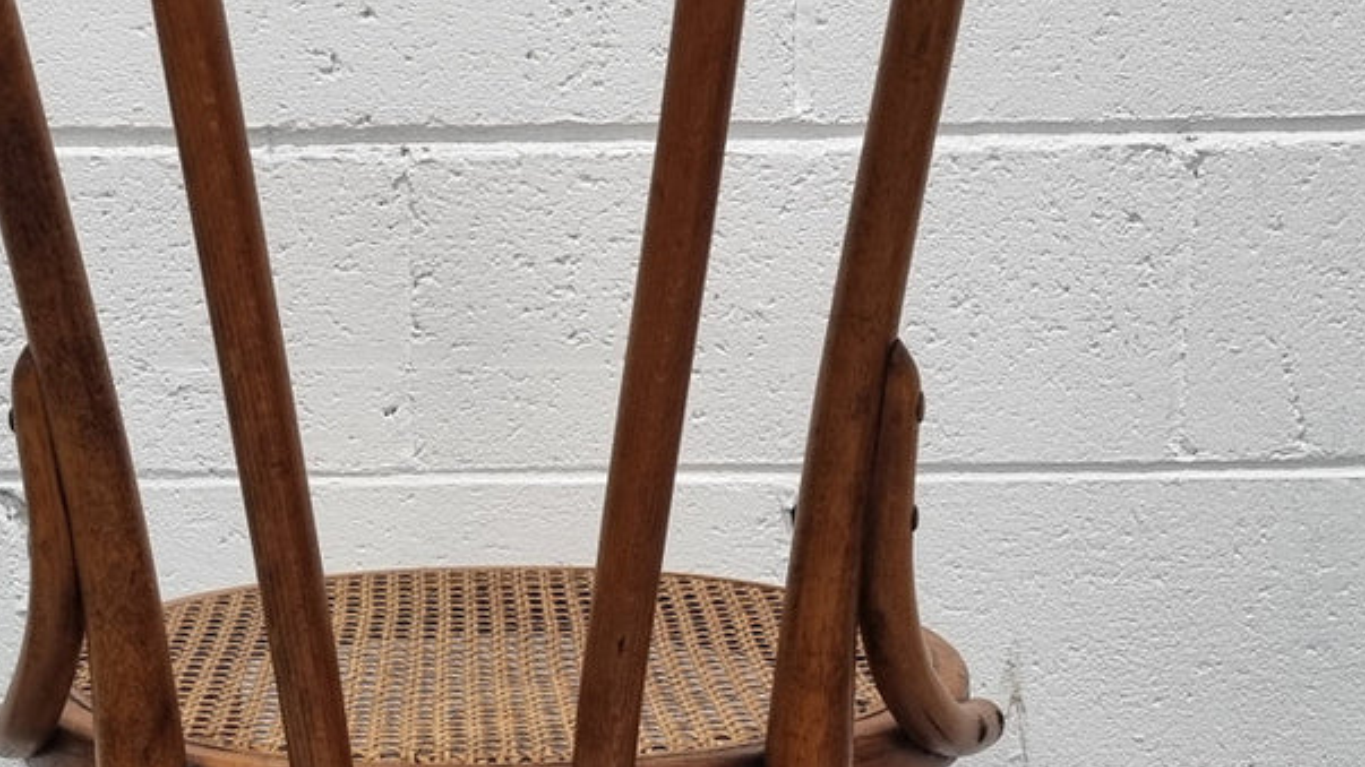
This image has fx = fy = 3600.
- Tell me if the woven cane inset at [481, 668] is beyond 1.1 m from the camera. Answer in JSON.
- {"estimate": true}
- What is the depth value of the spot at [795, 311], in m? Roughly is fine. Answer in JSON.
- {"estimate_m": 1.74}
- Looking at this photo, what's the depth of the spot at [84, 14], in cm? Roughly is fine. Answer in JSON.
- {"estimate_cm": 170}
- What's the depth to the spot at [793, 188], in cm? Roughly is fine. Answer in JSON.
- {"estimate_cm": 172}
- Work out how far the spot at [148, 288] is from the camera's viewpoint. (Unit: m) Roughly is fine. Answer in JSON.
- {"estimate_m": 1.73}
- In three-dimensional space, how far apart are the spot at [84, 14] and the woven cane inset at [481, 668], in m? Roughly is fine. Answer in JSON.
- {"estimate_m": 0.41}
